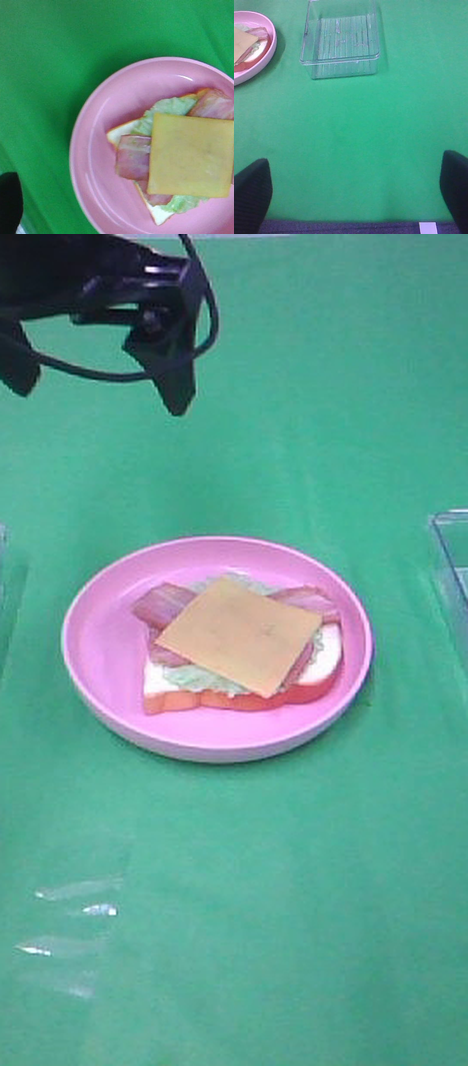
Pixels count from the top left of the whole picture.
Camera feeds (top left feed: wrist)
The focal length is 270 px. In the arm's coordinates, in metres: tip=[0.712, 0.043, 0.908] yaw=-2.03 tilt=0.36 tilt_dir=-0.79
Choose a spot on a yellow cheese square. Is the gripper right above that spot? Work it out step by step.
Yellow cheese square: pixel (191, 154)
Spot straight below the gripper: (107, 144)
Error right in the picture ≈ 0.081 m
Error up in the picture ≈ -0.007 m
Picture right, in the arm's axes = (cos(yaw), sin(yaw)) = (cos(-2.03), sin(-2.03)) = (-0.443, -0.896)
Picture up, in the arm's axes = (-sin(yaw), cos(yaw)) = (0.896, -0.443)
Move = error right · picture right + error up · picture up = 0.081 · (-0.443, -0.896) + (-0.007) · (0.896, -0.443) = (-0.042, -0.069) m
Target = tip + move = (0.712, 0.043) + (-0.042, -0.069) = (0.670, -0.026) m
Length of the move = √((-0.042)² + (-0.069)²) = 0.081 m
Lined up (within 0.02 m)? 0.081 ≥ 0.02, so no
